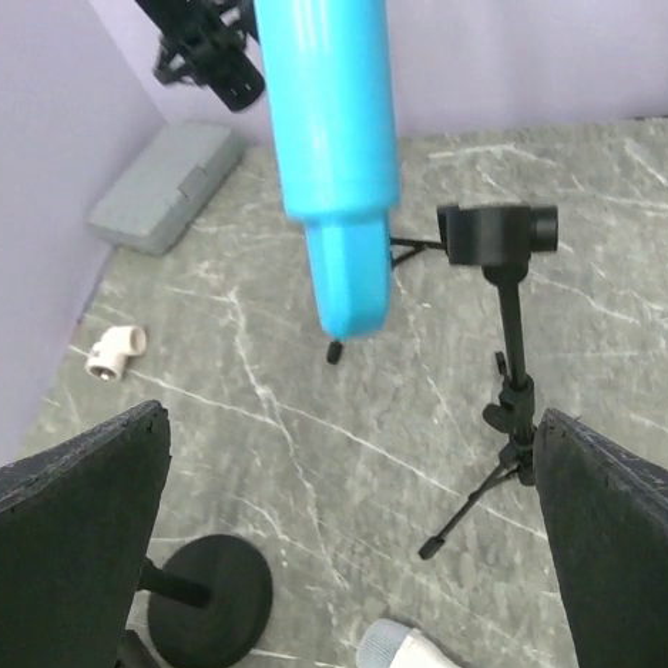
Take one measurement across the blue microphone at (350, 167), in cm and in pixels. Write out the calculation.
Real size ≈ 3.1 cm
Endpoints: (279, 172), (397, 164)
Size in pixels = √((397 − 279)² + (172 − 164)²) = 118 px
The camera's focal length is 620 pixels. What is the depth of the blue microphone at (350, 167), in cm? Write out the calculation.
Depth = focal length × real size ÷ size in pixels = 620 × 3.1 ÷ 118 = 16.3 cm
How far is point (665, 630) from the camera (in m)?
0.081
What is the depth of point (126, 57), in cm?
80.5
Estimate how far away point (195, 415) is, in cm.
63.0
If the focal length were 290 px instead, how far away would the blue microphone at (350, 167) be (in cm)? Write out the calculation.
Depth = focal length × real size ÷ size in pixels = 290 × 3.1 ÷ 118 = 7.6 cm
